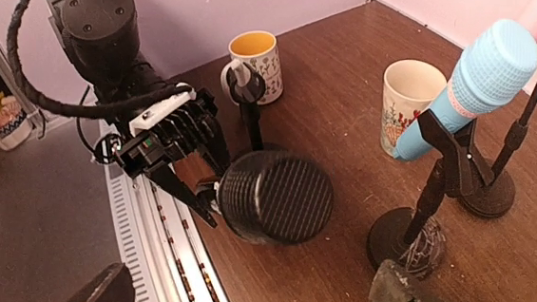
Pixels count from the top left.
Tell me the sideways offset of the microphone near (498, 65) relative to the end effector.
Right: 13.7 cm.
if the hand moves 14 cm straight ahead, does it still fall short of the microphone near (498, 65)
No.
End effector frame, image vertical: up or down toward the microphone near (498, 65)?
Up.
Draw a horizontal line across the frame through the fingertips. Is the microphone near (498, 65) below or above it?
Above.
